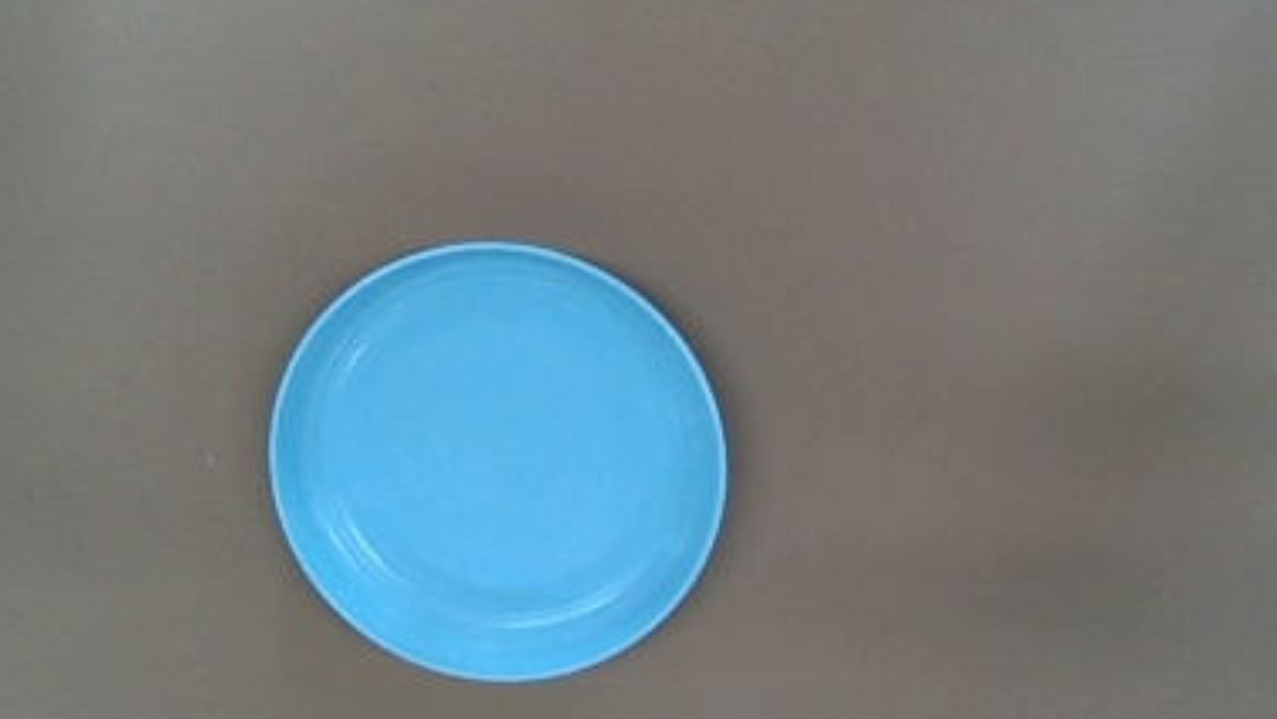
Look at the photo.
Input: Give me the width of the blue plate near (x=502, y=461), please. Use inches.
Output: 7.9
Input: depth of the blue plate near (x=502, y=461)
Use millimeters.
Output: 582
